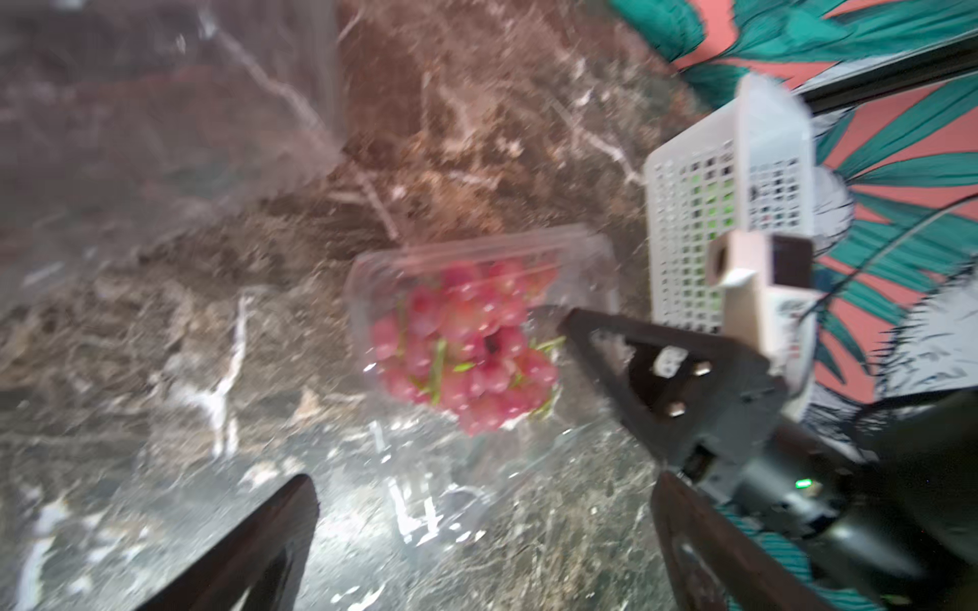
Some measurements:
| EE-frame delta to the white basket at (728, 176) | 22cm right, 4cm up, 25cm forward |
